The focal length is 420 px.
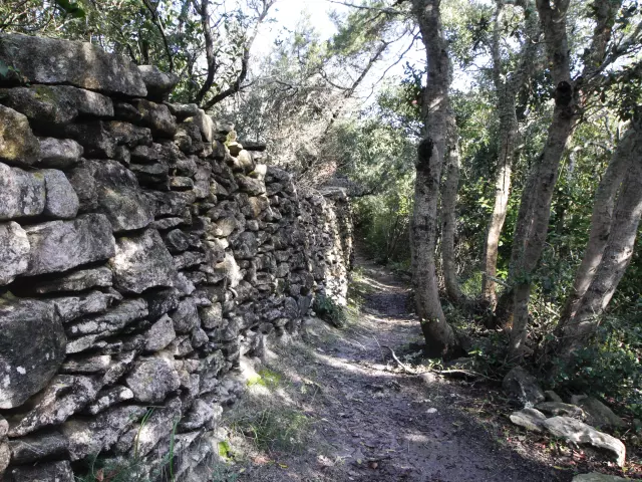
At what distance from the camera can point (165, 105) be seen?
10.1 ft

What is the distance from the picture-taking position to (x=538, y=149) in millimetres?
10594

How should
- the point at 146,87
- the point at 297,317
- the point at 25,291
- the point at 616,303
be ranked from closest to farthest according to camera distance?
1. the point at 25,291
2. the point at 146,87
3. the point at 616,303
4. the point at 297,317

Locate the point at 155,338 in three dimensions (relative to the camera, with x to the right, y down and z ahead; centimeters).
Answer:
(-100, 59, 255)

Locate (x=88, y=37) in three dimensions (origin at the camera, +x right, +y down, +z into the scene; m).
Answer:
(-3.09, -2.70, 5.63)

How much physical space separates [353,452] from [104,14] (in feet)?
19.2

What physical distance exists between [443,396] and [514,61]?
807 centimetres

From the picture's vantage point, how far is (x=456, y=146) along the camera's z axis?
910 cm

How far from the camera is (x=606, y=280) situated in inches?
180

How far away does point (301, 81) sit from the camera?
1242 cm

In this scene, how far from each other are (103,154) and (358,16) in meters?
9.52

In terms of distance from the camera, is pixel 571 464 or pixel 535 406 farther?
pixel 535 406

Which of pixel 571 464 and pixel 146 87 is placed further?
pixel 571 464

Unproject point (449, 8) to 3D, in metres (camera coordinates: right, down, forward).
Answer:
(3.51, -6.33, 11.52)

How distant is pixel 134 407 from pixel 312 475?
1.73m

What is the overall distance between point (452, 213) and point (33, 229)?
8.19 metres

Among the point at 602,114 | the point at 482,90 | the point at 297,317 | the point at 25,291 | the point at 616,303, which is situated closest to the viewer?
the point at 25,291

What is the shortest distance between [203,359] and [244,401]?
0.76 meters

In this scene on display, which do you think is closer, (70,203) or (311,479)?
(70,203)

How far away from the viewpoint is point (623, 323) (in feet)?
14.7

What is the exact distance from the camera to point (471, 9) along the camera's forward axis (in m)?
11.4

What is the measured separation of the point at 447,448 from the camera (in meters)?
3.99

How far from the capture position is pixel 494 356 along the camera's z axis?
549 centimetres
